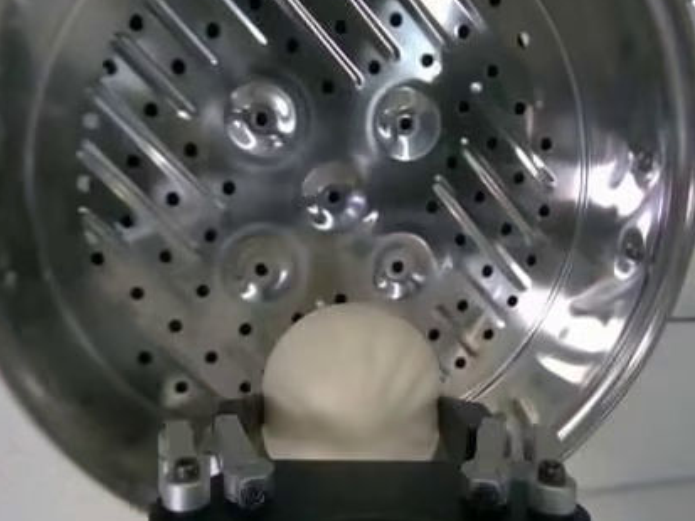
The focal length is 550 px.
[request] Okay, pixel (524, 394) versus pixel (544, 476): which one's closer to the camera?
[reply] Pixel (544, 476) sits closer.
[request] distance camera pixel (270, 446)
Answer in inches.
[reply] About 8.9 in.
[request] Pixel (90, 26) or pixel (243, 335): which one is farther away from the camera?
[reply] It would be pixel (243, 335).
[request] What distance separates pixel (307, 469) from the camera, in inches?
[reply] Somewhere near 6.1 in.
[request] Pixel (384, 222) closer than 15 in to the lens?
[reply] Yes.
